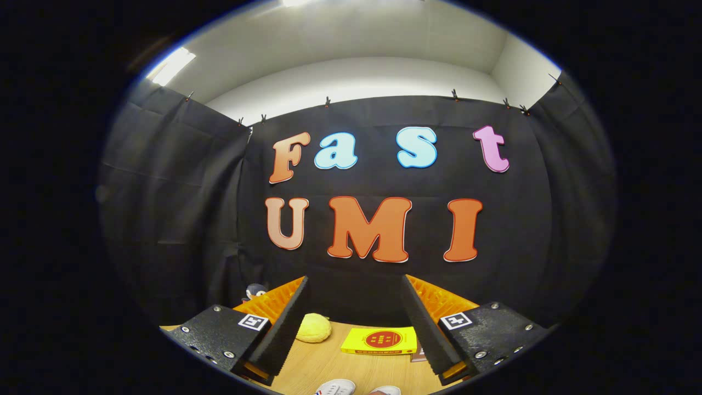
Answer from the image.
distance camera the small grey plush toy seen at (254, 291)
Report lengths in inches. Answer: About 22.5 inches
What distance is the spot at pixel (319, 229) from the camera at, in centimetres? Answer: About 84.0 centimetres
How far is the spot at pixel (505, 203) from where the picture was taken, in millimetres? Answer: About 602 millimetres
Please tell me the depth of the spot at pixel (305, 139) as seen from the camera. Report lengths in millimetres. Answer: About 944 millimetres
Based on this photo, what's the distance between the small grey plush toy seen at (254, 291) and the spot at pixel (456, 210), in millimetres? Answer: About 921 millimetres
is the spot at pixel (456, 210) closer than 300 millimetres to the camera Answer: No
